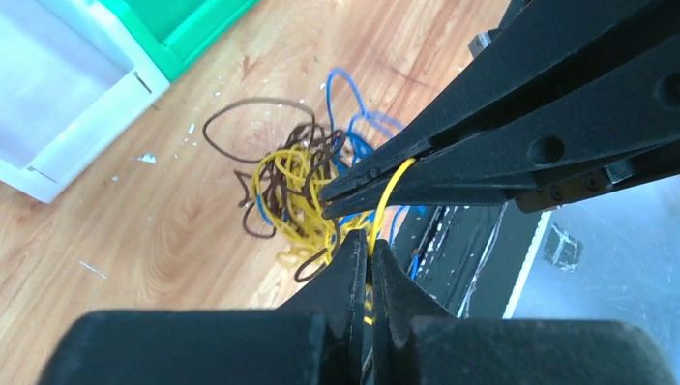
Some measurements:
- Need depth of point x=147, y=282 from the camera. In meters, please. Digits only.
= 0.341
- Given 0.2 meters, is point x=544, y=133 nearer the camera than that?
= Yep
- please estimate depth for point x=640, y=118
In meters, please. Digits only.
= 0.092
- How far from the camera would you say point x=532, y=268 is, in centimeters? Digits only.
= 46.4
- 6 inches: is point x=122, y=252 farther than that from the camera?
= Yep
